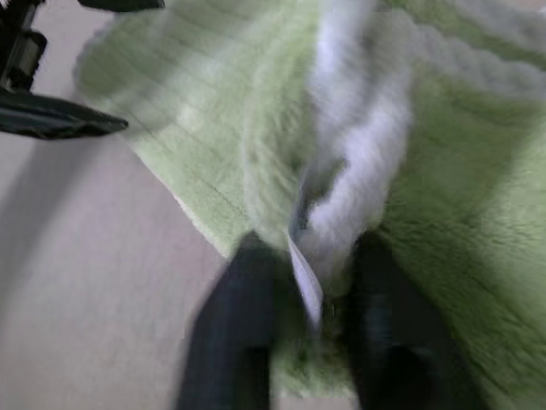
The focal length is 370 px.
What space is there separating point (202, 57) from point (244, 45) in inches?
0.87

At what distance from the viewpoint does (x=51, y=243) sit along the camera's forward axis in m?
0.245

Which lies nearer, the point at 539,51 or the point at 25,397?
the point at 539,51

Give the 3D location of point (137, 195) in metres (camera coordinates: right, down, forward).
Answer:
(-0.080, -0.006, 0.216)

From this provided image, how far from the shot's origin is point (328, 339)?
71 millimetres

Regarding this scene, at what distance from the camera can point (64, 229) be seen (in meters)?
0.242

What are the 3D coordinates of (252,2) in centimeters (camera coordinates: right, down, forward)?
(-0.8, -8.3, 14.9)

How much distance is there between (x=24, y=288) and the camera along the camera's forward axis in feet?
0.807

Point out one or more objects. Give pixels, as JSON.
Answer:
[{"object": "towel", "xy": [347, 168]}]

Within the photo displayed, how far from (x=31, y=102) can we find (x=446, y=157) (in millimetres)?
168

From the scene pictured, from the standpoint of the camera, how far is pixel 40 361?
0.726 ft

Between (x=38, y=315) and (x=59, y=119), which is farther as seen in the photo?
(x=38, y=315)

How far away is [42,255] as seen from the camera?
24.6 cm

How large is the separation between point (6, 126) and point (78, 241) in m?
0.092

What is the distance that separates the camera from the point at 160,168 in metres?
0.142

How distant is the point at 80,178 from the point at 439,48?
233 mm

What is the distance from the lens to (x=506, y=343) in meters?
0.072
